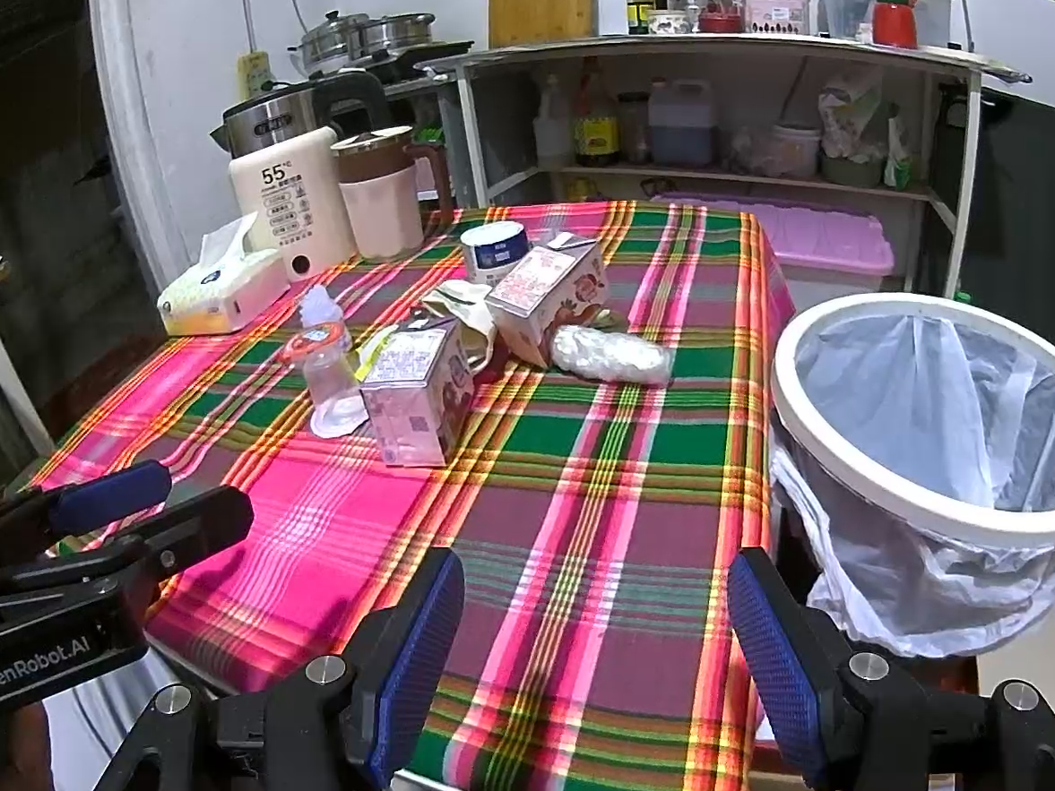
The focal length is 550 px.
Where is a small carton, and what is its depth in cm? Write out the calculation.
Location: (557, 282)
Edges: (506, 343), (598, 243)
Apparent span = sqrt((598 - 506)^2 + (343 - 243)^2) = 136 px
Physical span: about 8.2 cm
Distance = focal length * physical span / apparent span = 550 * 8.2 / 136 = 33.2 cm
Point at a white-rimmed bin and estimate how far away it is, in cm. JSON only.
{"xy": [951, 460], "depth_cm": 38.3}
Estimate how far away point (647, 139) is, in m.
1.217
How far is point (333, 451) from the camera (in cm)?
29.5
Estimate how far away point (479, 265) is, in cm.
38.3
